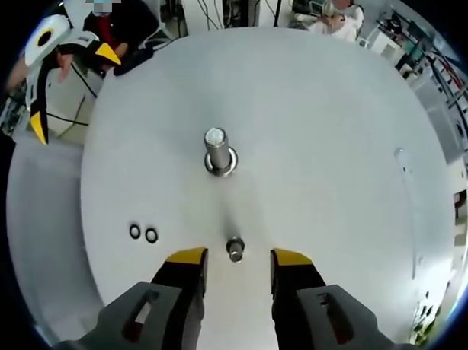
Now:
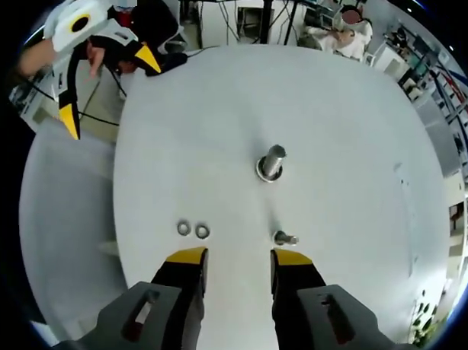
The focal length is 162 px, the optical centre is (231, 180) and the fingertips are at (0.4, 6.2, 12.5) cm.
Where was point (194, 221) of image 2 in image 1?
[145, 223]
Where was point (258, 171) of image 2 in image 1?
[209, 165]
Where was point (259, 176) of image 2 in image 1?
[210, 170]
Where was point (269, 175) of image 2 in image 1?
[222, 168]
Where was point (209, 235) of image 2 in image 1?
[158, 239]
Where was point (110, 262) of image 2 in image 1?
[86, 266]
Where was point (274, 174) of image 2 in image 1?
[229, 167]
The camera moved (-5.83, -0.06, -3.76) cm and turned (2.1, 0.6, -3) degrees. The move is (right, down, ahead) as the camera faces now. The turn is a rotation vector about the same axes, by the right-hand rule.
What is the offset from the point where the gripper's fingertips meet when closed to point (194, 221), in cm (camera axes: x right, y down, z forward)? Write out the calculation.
Same point in image 1: (145, 223)
Lens distortion: too large to triangulate
Estimated depth ≈ 20.4 cm
Right of the camera ≈ -4.8 cm
Down from the camera ≈ 5.4 cm
From the fingertips = (right, down, depth) - fingertips = (-4.8, 5.4, 20.4) - (0.4, 6.2, 12.5) = (-5.2, -0.8, 7.9) cm
Would the fingertips close on that exact spot? no
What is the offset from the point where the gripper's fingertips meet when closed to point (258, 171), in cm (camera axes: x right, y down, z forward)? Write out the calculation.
Same point in image 1: (209, 165)
Lens distortion: small
With the camera's turn undone = (209, 165) rotated by (-2.1, -0.6, 3) degrees = (208, 170)
Shift in x = 208 - 258 = -50 px
Pixels from centre = 208 - 231 = -23 px
Depth = (focal length × move right - pixels from centre × move ahead) / shift = (162 × (-5.83) - (-23) × (-3.76)) / (-50) = (-944.46 - 86.48) / (-50) = -1030.94 / (-50) = 20.6 cm
Right of the camera = (x - centre x) × depth / focal length = (258 - 231) × 20.6 / 162 = 3.4 cm
Down from the camera = (y - centre y) × depth / focal length = (171 - 180) × 20.6 / 162 = -1.1 cm
From the fingertips = (right, down, depth) - fingertips = (3.4, -1.1, 20.6) - (0.4, 6.2, 12.5) = (3.0, -7.3, 8.1) cm
Would the fingertips close on that exact spot? no
